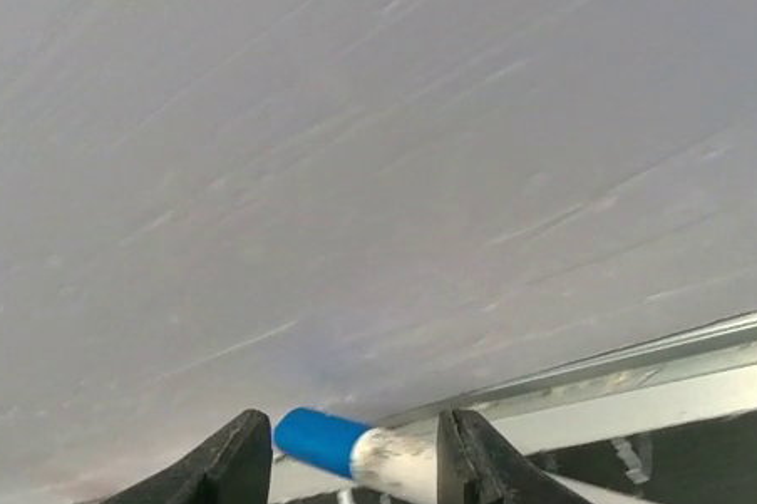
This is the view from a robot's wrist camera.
1. What distance along the pointing axis separates the jaws from the small blue pen cap?
17 mm.
2. What lateral correction lines the TCP up with the small blue pen cap?
Left 11 mm.
